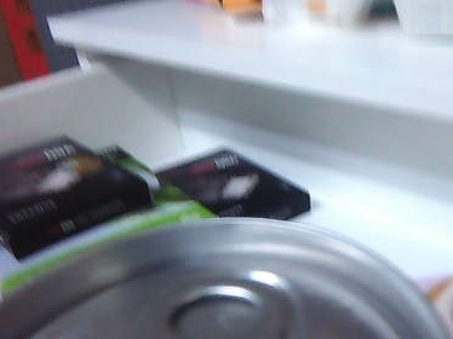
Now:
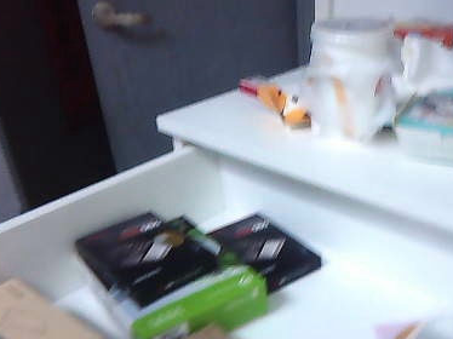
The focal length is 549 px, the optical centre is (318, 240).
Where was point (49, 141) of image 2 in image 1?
hidden
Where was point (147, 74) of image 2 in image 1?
hidden
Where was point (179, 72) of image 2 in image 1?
hidden
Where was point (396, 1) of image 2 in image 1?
out of view
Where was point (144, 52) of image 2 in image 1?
[95, 0]
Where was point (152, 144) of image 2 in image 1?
hidden
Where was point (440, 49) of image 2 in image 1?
out of view
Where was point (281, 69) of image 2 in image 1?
hidden
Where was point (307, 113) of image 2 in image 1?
out of view
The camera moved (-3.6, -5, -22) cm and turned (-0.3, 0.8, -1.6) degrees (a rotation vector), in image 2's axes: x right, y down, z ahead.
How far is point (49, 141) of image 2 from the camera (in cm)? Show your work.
In image 1: hidden, so can't triangulate
Estimated depth: about 181.3 cm
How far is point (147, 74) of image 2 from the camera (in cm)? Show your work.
In image 1: hidden, so can't triangulate
Estimated depth: about 135.8 cm
